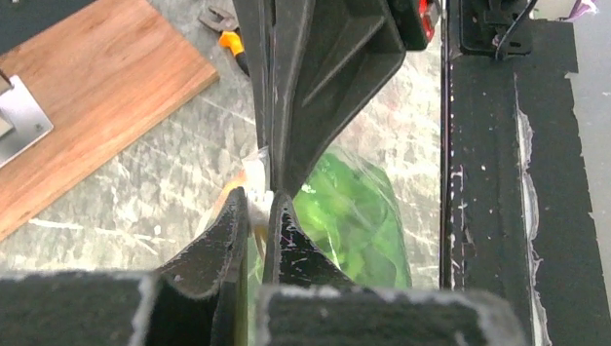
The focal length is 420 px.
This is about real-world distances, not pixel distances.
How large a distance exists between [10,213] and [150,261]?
0.499ft

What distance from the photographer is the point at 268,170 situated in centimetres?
15.6

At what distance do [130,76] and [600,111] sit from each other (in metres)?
0.48

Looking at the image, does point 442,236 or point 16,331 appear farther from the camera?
point 442,236

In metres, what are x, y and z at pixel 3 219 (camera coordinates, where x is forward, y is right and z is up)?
(0.392, -0.292, -0.046)

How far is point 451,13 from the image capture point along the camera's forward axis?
46.3cm

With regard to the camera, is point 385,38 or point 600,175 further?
point 600,175

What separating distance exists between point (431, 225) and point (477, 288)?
0.06 metres

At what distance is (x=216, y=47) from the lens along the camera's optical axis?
0.47 metres

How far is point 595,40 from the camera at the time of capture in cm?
43.8

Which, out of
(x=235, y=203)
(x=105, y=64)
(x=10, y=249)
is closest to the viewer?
(x=235, y=203)

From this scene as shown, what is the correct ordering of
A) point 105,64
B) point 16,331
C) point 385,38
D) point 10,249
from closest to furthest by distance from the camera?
point 16,331 → point 385,38 → point 10,249 → point 105,64

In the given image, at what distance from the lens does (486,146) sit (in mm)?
401

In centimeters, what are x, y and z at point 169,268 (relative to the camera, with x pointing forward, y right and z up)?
(8.1, -2.6, -1.8)

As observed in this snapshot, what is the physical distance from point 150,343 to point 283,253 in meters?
0.06

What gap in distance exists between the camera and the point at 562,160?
0.39m

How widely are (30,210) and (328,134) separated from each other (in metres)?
0.36

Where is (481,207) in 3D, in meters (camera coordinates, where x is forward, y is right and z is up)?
(0.379, 0.155, -0.030)

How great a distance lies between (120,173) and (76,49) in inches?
6.77

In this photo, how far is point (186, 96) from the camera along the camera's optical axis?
439mm

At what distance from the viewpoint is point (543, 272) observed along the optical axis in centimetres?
35.3

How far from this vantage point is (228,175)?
0.41m

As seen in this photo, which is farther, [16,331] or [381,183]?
[381,183]
